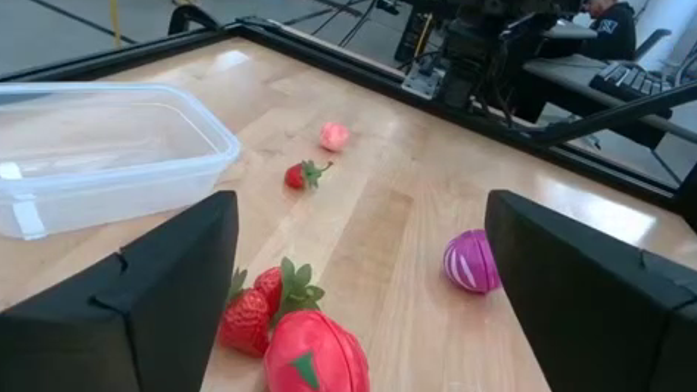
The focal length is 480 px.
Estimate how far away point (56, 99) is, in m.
0.354
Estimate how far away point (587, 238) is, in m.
0.079
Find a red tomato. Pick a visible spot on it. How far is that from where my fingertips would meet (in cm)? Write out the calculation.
Where the fingertips would meet: pixel (367, 216), depth ≈ 11.0 cm
Red tomato: pixel (314, 358), depth ≈ 21.8 cm
Ahead = object depth - fingertip depth = 21.8 - 11.0 = 10.8 cm
Right of the fingertips ≈ -1.4 cm
Down from the fingertips ≈ 8.4 cm
Distance = √(ahead² + right² + down²) = √(10.8² + (-1.4)² + 8.4²) = 13.8 cm
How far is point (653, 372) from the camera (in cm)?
6.1
